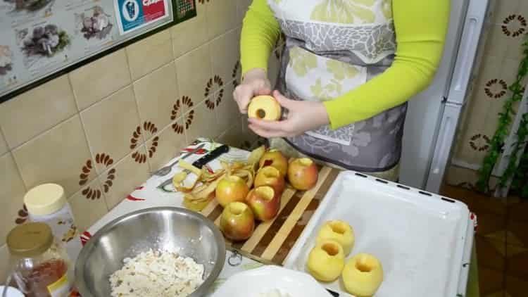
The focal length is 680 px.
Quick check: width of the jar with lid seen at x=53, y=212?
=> 7.1 centimetres
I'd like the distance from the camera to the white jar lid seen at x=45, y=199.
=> 114.8 centimetres
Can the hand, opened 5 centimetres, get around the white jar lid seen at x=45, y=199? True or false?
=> false
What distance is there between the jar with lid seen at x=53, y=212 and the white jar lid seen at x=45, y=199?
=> 2.5 centimetres
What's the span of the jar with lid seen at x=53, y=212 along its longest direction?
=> 13.1 centimetres
